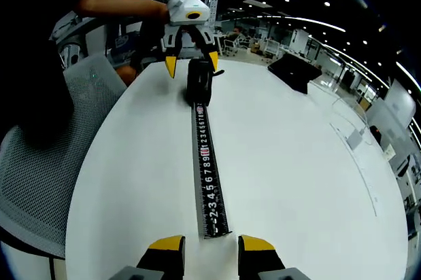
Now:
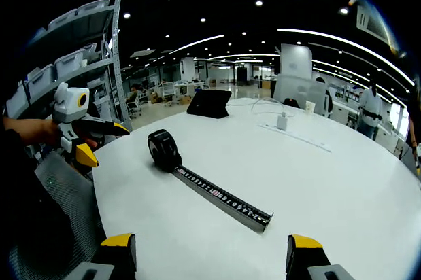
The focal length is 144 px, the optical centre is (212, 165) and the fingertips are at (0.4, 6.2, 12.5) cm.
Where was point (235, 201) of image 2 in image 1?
[213, 177]
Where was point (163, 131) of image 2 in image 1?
[208, 60]
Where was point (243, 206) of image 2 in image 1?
[214, 189]
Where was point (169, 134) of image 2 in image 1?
[210, 65]
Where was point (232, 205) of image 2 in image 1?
[205, 179]
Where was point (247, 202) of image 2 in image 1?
[222, 192]
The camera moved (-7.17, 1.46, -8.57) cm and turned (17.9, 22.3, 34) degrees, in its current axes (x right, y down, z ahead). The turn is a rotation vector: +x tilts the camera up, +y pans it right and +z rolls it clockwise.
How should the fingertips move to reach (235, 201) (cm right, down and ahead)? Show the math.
In image 1: (213, 177)
Lens distortion: small
Corrected for the turn = (213, 177) rotated by (-17.9, -22.3, -34) degrees = (178, 240)
Parallax in x = 178 − 235 = -57 px
Pixels from centre = 178 − 212 = -34 px
Depth = (focal length × move right − pixels from centre × move ahead) ÷ parallax = (144 × (-7.17) − (-34) × (-8.57)) ÷ (-57) = (-1032.48 − 291.38) ÷ (-57) = -1323.86 ÷ (-57) = 23.2 cm
Right of the camera ≈ 3.9 cm
Down from the camera ≈ 6.0 cm
From the fingertips = (right, down, depth) − fingertips = (3.9, 6.0, 23.2) − (0.4, 6.2, 12.5) = (3.5, -0.2, 10.7) cm
Between the fingers? no
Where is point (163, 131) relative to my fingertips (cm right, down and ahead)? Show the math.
In image 1: (208, 60)
Lens distortion: too large to triangulate
Depth by eye ≈ 30.0 cm
Right of the camera ≈ -10.7 cm
Down from the camera ≈ -7.5 cm
From the fingertips = (right, down, depth) − fingertips = (-10.7, -7.5, 30.0) − (0.4, 6.2, 12.5) = (-11.1, -13.7, 17.5) cm
Between the fingers? no
